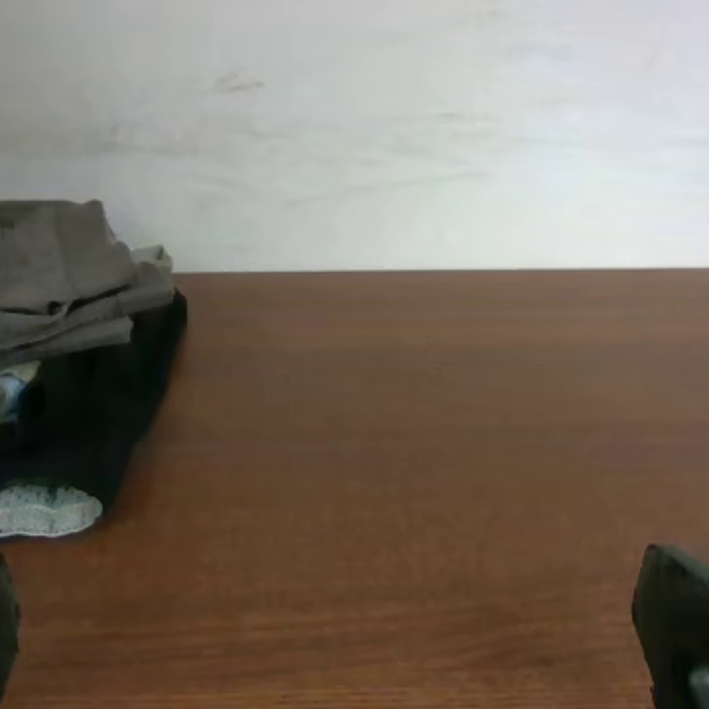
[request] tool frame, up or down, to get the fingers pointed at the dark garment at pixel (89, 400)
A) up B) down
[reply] B) down
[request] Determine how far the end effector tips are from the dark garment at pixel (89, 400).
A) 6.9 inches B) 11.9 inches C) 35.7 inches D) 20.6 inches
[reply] B) 11.9 inches
